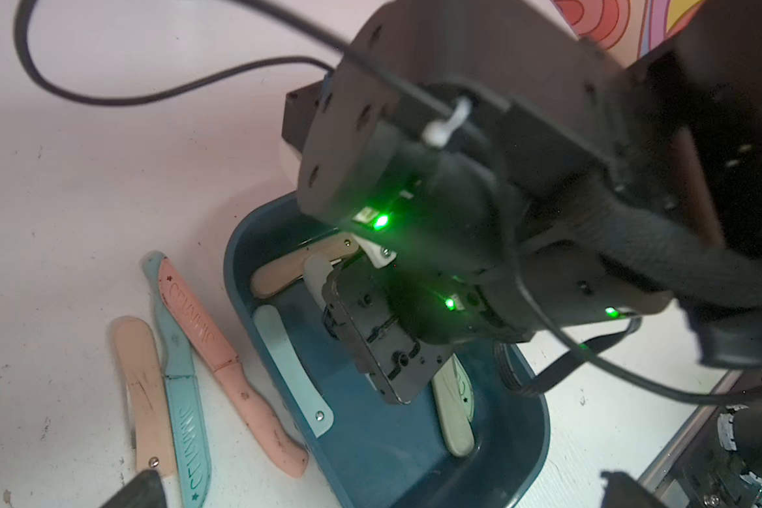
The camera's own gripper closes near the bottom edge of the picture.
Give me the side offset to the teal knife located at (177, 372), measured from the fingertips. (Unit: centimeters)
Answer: 13 cm left
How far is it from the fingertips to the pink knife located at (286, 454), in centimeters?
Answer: Approximately 22 cm
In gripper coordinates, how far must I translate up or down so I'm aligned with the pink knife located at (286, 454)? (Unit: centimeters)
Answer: 16 cm down
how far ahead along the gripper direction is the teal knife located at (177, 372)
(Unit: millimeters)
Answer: Approximately 159 mm
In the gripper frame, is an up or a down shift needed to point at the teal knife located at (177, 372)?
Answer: Down
